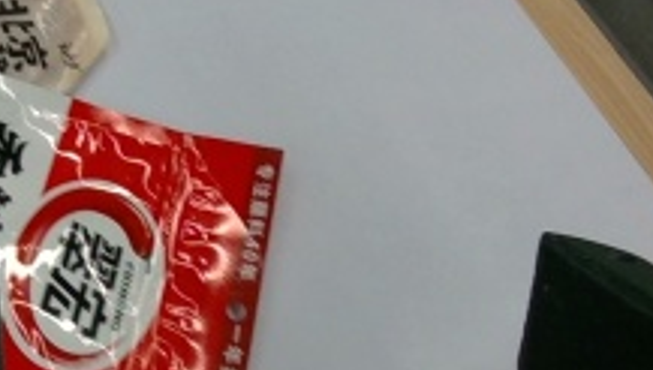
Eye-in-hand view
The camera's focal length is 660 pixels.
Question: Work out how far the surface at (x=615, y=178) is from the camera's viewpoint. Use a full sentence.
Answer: The image puts the surface at (x=615, y=178) at a depth of 433 millimetres.

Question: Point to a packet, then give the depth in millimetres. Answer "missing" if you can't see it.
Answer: (x=22, y=269), 245 millimetres

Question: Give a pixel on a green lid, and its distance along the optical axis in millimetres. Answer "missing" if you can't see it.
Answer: missing

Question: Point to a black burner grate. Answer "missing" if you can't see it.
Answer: missing

